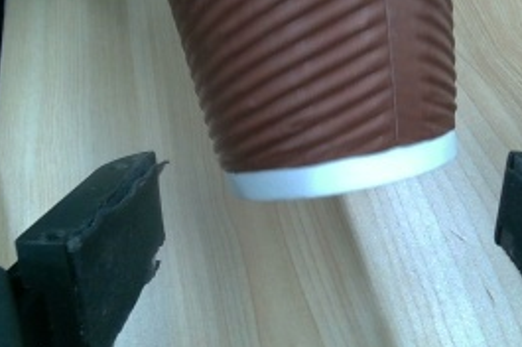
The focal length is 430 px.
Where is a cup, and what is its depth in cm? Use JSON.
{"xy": [312, 0], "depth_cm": 7.8}
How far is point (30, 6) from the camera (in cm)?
27.8
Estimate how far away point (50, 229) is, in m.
0.064
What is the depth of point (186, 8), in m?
0.091
